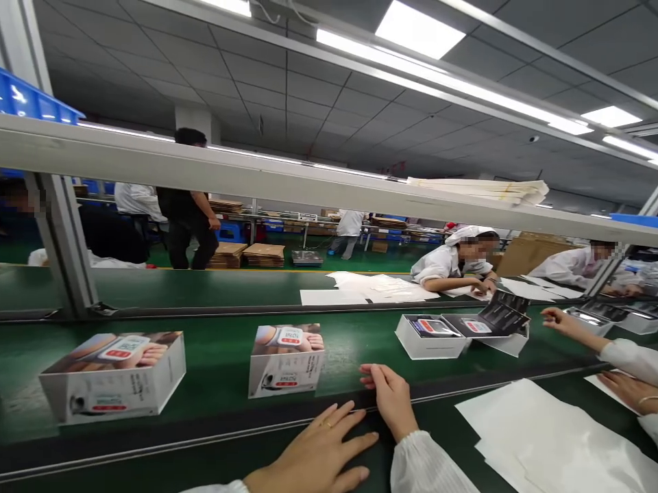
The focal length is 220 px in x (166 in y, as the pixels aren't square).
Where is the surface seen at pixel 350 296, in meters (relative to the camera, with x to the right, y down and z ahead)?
(0.085, 0.254, 0.818)

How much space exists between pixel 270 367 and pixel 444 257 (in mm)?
1033

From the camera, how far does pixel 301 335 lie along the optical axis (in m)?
0.42

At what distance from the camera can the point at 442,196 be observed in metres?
0.28

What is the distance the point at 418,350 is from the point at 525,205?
0.48 meters

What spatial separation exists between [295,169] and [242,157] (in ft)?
0.18

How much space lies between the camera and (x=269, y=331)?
0.42 metres

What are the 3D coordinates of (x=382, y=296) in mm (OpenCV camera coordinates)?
(216, 267, 844)

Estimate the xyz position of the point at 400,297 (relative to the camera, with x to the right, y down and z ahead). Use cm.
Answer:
(29.4, 27.8, 85.1)

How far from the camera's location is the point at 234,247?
2960mm

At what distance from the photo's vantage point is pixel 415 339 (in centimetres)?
51.5

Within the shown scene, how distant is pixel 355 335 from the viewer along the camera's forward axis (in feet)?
2.01

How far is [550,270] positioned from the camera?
145.1 cm

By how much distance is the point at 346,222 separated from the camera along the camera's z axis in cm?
350.6

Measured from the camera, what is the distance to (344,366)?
0.49m
